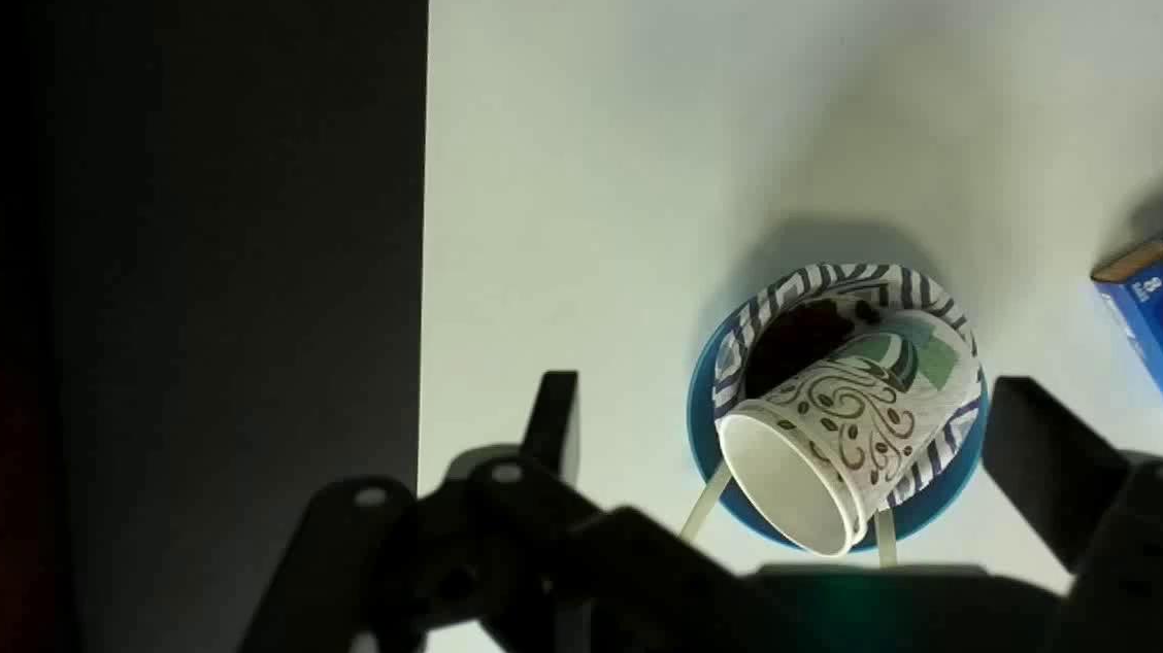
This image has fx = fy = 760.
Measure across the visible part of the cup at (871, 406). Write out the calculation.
Real size ≈ 14.3 cm
Endpoints: (757, 508), (956, 332)
Size in pixels = √((956 − 757)² + (508 − 332)²) = 266 px
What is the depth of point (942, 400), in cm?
38.7
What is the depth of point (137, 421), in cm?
83.8
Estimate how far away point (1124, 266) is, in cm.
46.5
